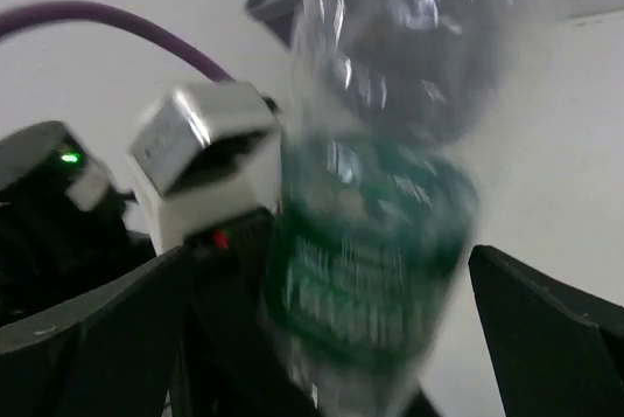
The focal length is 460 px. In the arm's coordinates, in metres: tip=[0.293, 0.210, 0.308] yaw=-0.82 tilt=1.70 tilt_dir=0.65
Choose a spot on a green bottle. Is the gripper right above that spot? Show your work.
Green bottle: pixel (376, 214)
Spot straight below the gripper: below the picture
Offset right in the picture ≈ 0.022 m
Offset up in the picture ≈ 0.001 m
Picture right, in the arm's axes = (cos(yaw), sin(yaw)) = (cos(-0.82), sin(-0.82)) = (0.682, -0.731)
Picture up, in the arm's axes = (-sin(yaw), cos(yaw)) = (0.731, 0.682)
Move = offset right × picture right + offset up × picture up = 0.022 × (0.682, -0.731) + 0.001 × (0.731, 0.682) = (0.016, -0.015) m
Goal = tip + move = (0.293, 0.210) + (0.016, -0.015) = (0.309, 0.195) m
Length of the move = √(0.016² + (-0.015)²) = 0.022 m
Lined up (within 0.02 m)? 0.022 ≥ 0.02, so no
